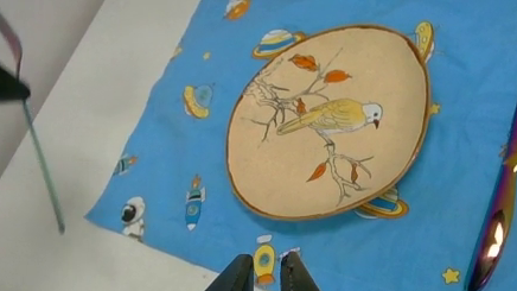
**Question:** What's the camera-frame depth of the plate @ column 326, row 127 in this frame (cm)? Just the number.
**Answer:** 42.2

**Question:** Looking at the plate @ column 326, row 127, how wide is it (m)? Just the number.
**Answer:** 0.193

